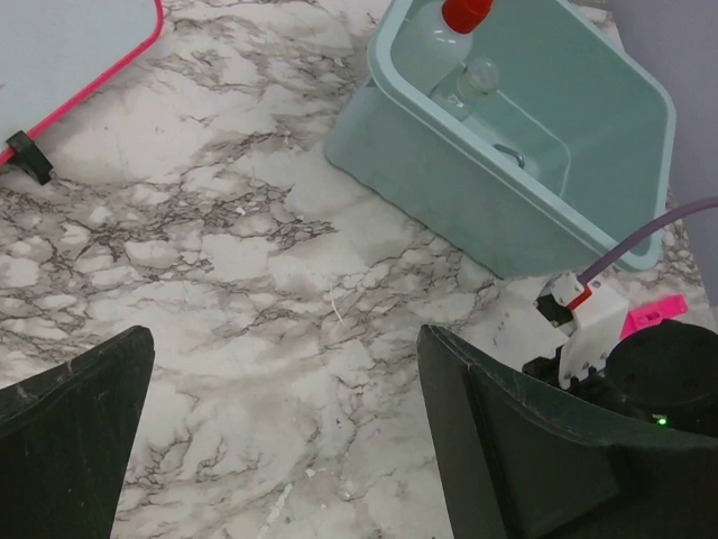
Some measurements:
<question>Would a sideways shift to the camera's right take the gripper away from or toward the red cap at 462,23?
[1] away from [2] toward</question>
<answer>[2] toward</answer>
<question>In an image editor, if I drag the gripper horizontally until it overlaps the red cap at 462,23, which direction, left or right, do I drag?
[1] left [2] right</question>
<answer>[2] right</answer>
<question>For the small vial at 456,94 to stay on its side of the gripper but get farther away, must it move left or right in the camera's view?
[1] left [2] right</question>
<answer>[2] right</answer>
